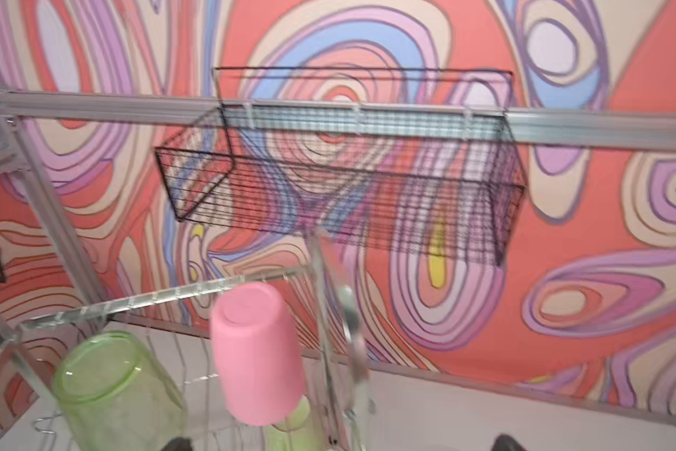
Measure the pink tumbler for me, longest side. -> 11.9cm.
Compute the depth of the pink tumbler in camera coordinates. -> 28.2cm.
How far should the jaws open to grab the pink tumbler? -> 6.7cm.
